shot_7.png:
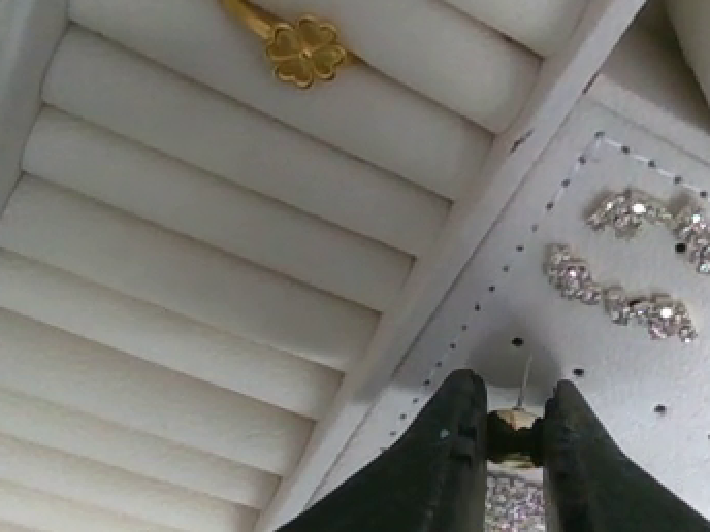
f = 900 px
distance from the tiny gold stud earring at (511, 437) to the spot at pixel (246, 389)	48 mm
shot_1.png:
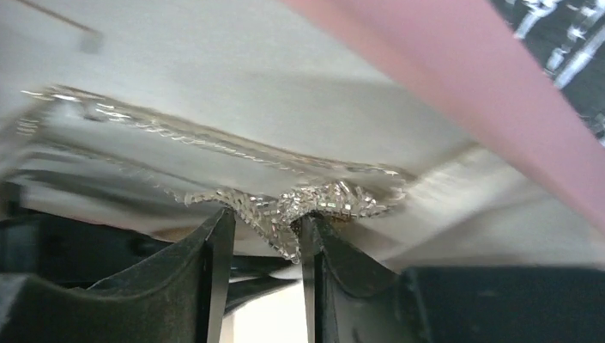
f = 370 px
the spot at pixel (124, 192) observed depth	147 mm
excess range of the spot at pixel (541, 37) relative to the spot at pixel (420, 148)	103 mm
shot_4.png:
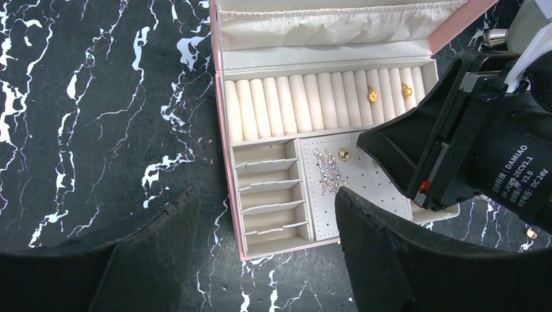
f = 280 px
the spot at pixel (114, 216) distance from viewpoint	303 mm
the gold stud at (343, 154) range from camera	274 mm
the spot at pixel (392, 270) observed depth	80 mm
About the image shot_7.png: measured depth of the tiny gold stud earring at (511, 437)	142 mm
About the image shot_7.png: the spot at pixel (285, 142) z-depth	135 mm
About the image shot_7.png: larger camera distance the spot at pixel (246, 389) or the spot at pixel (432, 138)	the spot at pixel (246, 389)
